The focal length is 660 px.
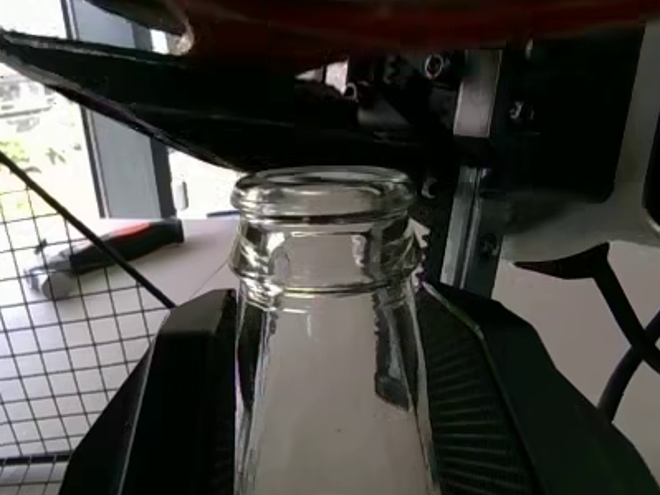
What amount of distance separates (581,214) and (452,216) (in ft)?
0.077

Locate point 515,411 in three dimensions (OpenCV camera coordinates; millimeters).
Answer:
(19, 17, 68)

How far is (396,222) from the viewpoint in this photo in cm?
8.6

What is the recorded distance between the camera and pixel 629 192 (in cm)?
12.1

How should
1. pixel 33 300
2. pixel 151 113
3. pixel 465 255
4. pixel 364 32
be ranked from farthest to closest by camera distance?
pixel 33 300 → pixel 465 255 → pixel 151 113 → pixel 364 32

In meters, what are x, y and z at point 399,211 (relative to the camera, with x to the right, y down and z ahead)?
(0.009, -0.005, 0.087)

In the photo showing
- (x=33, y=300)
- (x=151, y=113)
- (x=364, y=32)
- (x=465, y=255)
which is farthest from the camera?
(x=33, y=300)

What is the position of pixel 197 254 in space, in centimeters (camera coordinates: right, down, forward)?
(-11.4, 0.6, 56.3)

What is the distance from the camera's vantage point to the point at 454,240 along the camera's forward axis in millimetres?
130

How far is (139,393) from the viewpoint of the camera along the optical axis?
0.249 feet

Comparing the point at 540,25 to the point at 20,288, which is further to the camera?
the point at 20,288

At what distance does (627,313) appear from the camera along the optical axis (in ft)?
0.525

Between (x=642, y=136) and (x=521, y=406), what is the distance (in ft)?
0.223

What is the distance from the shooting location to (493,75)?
0.119 m

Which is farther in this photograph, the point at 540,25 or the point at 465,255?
the point at 465,255

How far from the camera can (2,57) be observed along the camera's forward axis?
0.096m

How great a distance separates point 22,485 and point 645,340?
262mm

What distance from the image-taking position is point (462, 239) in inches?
5.07

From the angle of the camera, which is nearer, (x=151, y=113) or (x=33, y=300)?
(x=151, y=113)

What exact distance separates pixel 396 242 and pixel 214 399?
3.0 cm

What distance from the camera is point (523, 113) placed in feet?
0.394

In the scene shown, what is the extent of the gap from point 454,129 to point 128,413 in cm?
8.1
